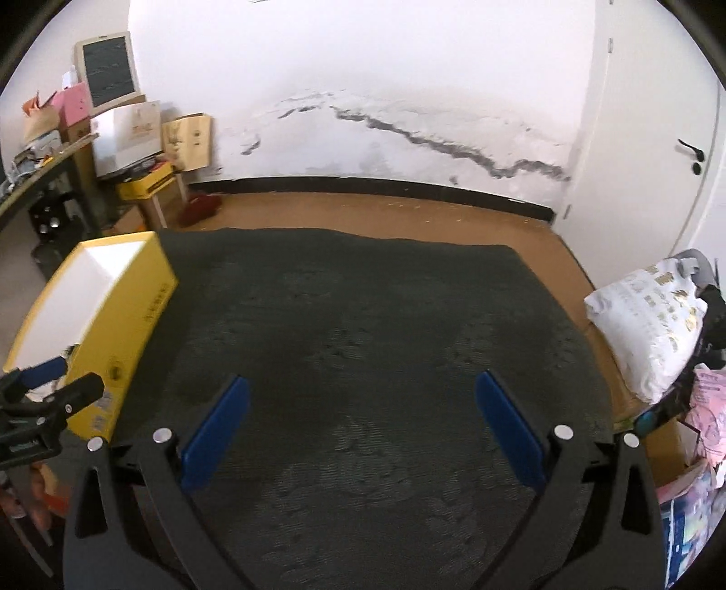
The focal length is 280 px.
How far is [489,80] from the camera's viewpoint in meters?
1.021

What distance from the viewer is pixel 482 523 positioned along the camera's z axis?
19.0cm

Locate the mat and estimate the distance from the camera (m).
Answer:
(364, 317), 0.373 m

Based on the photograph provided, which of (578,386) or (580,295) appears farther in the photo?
(580,295)

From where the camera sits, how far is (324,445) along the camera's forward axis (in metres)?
0.253

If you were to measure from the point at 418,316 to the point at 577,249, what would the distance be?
1.542m

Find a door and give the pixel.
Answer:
[657, 136]

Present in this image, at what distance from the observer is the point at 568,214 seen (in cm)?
134.9

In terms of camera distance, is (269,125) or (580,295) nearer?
(580,295)

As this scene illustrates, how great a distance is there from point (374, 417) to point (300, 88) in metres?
1.551

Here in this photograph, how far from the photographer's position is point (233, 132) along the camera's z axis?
1300 millimetres

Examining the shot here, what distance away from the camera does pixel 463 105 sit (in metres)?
1.165

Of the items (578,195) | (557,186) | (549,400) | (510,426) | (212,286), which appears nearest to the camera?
(510,426)

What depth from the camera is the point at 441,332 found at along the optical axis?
362mm

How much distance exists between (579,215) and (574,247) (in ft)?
0.653

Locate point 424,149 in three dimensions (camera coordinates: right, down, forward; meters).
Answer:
(0.339, -0.832, 1.379)

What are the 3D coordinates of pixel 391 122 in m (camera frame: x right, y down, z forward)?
(0.144, -0.945, 1.280)

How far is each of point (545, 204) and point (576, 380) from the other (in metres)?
1.671

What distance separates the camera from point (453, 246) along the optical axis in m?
0.507

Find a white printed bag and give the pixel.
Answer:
(644,323)
